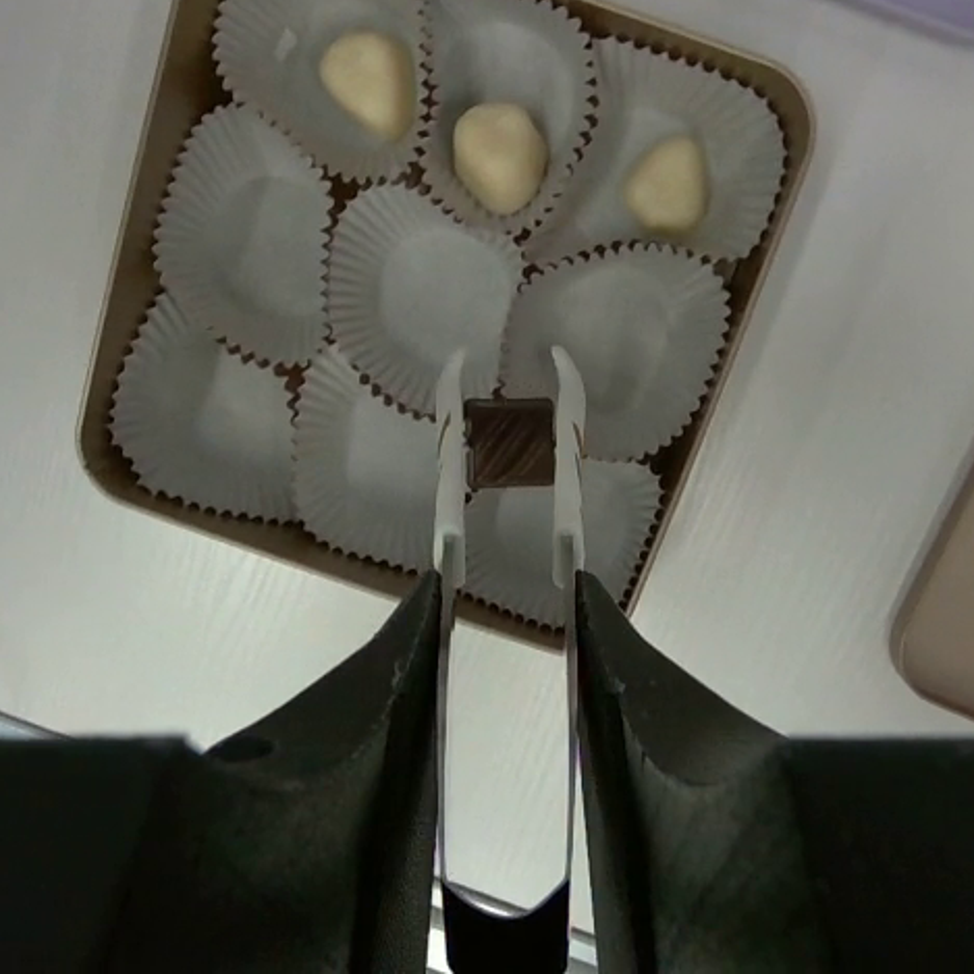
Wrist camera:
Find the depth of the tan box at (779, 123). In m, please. It's 0.250 m away.
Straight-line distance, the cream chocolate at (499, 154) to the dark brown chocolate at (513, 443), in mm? Looks like 132 mm.
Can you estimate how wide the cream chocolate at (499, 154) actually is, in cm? 3.0 cm
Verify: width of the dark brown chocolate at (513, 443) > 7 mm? Yes.
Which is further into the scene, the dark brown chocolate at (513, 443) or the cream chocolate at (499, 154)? It would be the cream chocolate.
